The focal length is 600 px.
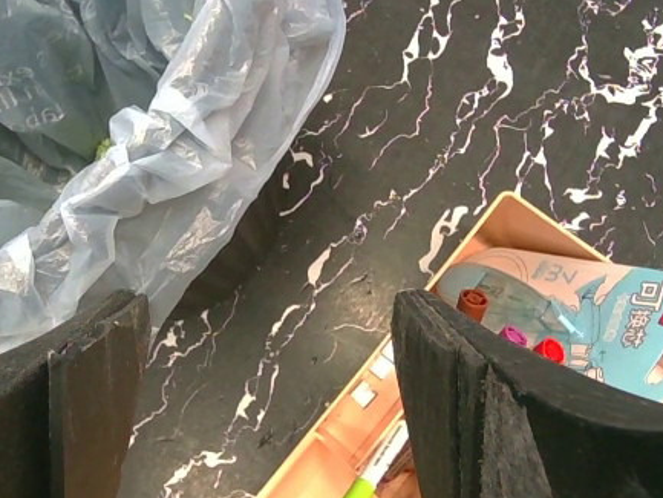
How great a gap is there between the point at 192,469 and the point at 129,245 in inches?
11.25

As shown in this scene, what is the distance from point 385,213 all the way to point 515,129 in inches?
4.19

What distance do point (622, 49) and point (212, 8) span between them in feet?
1.235

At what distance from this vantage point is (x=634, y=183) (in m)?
0.408

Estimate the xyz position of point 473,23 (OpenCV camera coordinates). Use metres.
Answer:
(0.102, -0.162, 0.435)

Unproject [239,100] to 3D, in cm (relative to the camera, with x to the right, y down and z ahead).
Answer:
(-2.4, -3.9, 15.4)

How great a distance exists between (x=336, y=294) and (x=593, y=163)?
192 mm

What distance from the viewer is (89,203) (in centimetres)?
13.1

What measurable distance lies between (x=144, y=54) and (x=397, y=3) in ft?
0.674

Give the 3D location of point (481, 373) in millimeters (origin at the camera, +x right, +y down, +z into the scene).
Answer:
(23, 19, 95)

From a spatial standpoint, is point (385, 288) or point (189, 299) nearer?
point (189, 299)

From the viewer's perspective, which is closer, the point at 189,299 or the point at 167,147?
the point at 167,147

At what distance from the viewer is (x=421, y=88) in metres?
0.428

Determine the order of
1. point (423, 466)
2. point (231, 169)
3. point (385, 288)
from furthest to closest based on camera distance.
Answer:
point (385, 288) → point (231, 169) → point (423, 466)

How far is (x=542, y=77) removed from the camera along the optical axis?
16.74 inches

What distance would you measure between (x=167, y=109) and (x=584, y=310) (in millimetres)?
234

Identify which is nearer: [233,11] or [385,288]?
[233,11]

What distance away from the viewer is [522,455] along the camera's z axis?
81 mm

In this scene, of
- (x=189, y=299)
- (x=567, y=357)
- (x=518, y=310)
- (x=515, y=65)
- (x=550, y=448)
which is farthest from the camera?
(x=515, y=65)

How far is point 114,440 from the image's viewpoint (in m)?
0.115

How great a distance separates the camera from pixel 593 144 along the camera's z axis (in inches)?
16.31

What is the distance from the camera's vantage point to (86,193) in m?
0.131

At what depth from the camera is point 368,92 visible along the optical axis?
42.9 centimetres
